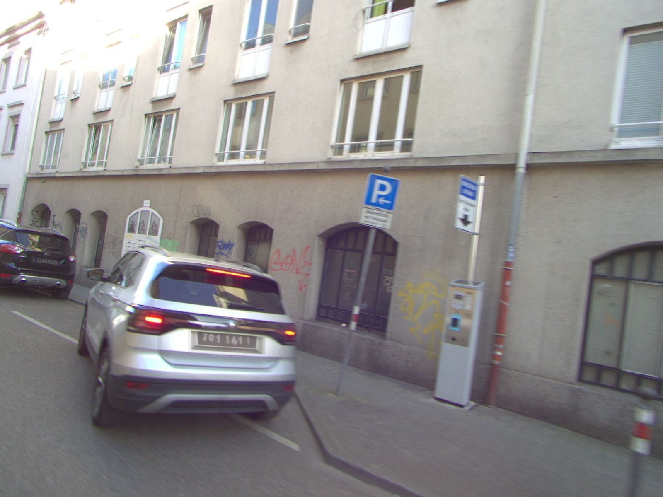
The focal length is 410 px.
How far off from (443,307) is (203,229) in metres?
6.61

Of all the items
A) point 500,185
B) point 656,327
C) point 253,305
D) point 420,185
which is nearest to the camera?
point 253,305

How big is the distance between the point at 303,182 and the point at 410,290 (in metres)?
3.08

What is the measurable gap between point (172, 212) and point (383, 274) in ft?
20.1

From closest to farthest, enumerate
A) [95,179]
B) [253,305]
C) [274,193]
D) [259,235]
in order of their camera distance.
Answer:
[253,305] < [274,193] < [259,235] < [95,179]

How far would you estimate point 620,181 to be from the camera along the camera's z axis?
5.54 metres

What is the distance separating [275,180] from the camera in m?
8.74

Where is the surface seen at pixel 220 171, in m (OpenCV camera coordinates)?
(-2.61, -1.75, 9.56)

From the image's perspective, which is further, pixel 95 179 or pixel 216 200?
pixel 95 179

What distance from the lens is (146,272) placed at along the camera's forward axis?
11.7 feet

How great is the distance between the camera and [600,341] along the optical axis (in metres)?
5.62

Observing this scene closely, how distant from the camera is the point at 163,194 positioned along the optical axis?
10864 millimetres

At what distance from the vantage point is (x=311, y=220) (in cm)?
811

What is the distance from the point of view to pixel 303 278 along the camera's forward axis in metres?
8.03

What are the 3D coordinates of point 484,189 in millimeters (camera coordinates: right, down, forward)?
(2329, -869, 6397)

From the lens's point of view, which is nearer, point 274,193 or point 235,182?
point 274,193

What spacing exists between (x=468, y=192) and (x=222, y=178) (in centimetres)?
594

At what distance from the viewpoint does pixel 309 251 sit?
316 inches

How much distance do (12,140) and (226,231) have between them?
49.0 feet

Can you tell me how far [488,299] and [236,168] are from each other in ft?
19.6

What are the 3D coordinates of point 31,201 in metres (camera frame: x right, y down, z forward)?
(-11.72, -1.78, 15.46)

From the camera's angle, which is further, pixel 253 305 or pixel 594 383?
pixel 594 383

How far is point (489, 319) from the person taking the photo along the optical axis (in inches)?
242
